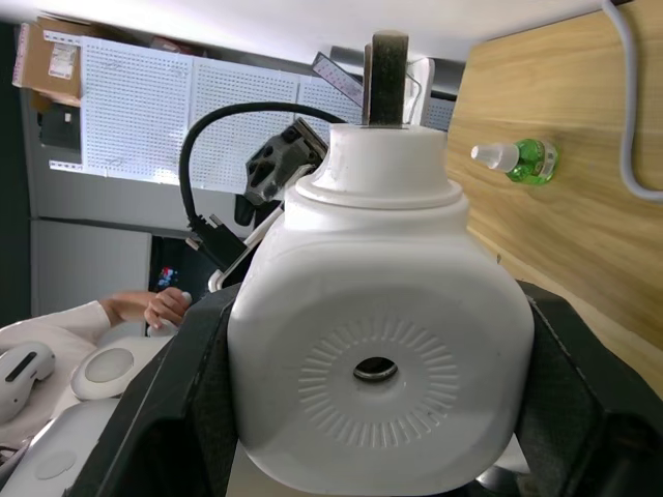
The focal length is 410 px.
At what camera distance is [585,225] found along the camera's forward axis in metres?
0.349

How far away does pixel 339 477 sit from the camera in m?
0.079

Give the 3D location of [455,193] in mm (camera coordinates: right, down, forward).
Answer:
(22, -10, 73)

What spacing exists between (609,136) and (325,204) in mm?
367

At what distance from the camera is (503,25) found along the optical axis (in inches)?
19.02

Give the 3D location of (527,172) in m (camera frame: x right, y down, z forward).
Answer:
(0.199, -0.078, 0.406)

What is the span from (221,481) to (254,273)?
0.037m

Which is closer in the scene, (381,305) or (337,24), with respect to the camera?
(381,305)

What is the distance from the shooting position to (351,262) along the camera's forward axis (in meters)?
0.066

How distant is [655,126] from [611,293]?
13.0 centimetres

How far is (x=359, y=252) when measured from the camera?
2.64 inches

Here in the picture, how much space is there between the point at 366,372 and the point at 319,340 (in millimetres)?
14

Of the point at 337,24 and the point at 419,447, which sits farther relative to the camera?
the point at 337,24

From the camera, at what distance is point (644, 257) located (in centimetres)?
29.2

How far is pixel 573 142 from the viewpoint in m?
0.376

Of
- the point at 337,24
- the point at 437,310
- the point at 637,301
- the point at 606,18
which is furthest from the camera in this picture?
the point at 337,24

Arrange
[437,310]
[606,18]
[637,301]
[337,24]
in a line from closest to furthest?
[437,310], [637,301], [606,18], [337,24]

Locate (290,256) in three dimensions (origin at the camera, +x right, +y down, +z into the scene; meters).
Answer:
(-0.007, 0.001, 0.068)

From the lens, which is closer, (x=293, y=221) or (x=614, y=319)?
(x=293, y=221)

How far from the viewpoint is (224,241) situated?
0.214 m

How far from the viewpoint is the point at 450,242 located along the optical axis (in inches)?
2.74
